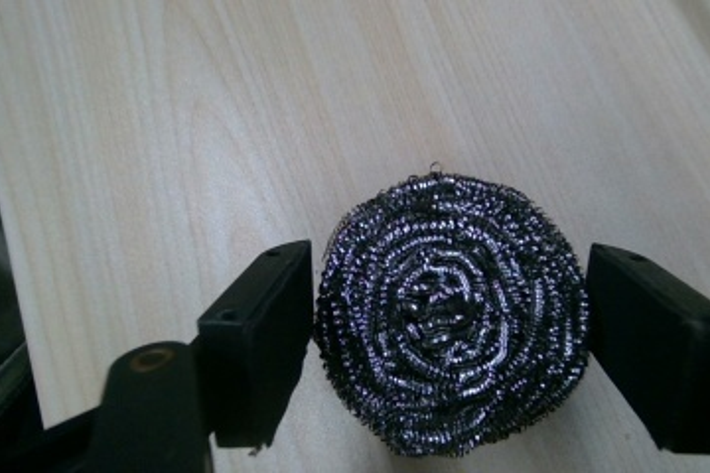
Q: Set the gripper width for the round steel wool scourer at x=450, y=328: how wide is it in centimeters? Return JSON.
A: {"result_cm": 5.2}
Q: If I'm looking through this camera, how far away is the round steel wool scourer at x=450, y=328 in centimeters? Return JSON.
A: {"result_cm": 7.9}
